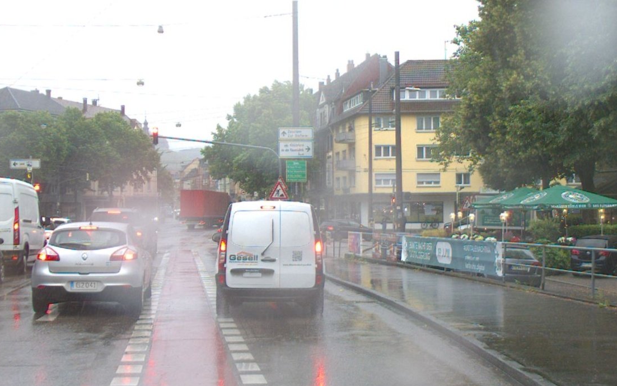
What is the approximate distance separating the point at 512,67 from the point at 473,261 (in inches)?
1224

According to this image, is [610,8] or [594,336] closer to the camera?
[594,336]

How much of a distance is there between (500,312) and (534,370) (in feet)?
35.4

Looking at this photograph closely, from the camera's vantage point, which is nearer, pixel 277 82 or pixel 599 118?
pixel 599 118

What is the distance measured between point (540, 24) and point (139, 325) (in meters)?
15.6

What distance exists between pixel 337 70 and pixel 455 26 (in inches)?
1054

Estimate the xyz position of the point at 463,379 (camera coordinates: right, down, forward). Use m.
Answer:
(1.49, 1.70, 8.59)

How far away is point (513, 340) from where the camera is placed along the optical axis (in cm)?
1057

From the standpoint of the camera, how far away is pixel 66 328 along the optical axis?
1431 centimetres

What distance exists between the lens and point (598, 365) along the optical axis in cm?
872

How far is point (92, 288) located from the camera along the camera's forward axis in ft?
46.9

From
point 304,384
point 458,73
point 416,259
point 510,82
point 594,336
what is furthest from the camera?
point 458,73

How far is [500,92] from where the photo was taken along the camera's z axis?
4940 cm

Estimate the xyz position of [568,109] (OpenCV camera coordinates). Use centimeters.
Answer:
(654, -200, 2263)

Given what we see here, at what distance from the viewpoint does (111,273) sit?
14497 mm

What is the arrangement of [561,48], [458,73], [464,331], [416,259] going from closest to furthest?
[464,331] → [561,48] → [416,259] → [458,73]

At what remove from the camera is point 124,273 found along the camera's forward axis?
1455 centimetres

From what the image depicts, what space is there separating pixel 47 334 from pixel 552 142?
16.0 metres

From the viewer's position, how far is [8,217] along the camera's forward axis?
23.7 metres

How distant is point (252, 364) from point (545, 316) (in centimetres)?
439

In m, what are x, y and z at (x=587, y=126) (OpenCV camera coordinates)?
(7.58, -1.73, 24.45)

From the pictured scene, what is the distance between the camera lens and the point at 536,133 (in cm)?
2530
